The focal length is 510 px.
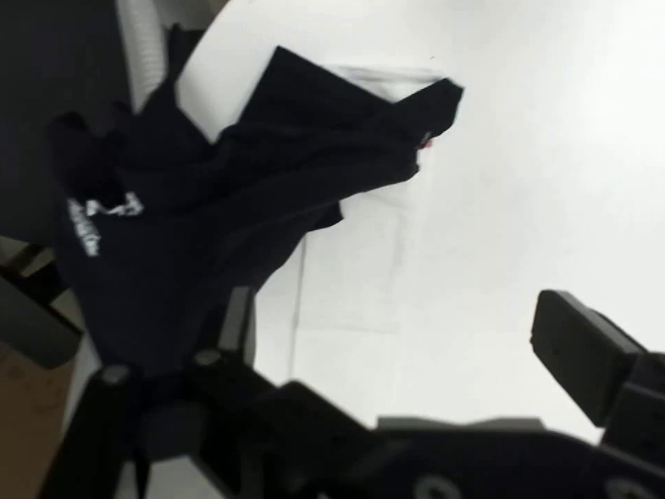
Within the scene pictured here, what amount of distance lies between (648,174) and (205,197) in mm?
532

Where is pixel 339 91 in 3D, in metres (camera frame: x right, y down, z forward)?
(0.007, -0.179, 0.577)

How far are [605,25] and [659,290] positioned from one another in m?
0.352

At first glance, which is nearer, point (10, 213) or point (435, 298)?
point (435, 298)

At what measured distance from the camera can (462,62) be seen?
22.94 inches

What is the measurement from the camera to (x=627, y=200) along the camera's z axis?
0.658m

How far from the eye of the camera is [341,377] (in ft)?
2.407

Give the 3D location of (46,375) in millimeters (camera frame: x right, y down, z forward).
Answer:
(-807, 358, 1382)

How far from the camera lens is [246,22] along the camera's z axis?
552mm

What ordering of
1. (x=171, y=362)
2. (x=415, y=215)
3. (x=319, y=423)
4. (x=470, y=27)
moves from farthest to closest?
(x=415, y=215) → (x=470, y=27) → (x=171, y=362) → (x=319, y=423)

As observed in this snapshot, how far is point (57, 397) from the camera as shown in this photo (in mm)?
1384

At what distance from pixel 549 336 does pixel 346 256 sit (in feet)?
1.659

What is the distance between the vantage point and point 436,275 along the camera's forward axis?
67.9 centimetres

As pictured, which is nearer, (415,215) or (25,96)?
(415,215)

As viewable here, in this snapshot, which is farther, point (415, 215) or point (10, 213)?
point (10, 213)

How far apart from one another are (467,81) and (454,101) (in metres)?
0.028

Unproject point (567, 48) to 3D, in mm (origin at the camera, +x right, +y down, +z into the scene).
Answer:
(260, -223, 585)

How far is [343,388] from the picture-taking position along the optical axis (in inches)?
29.21

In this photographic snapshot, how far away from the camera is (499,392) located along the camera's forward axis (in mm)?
757

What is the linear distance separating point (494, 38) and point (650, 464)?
575 mm

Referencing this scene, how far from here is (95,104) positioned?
82.9 centimetres

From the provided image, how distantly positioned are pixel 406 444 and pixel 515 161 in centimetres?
59.7

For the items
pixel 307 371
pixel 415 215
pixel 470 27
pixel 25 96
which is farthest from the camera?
pixel 25 96
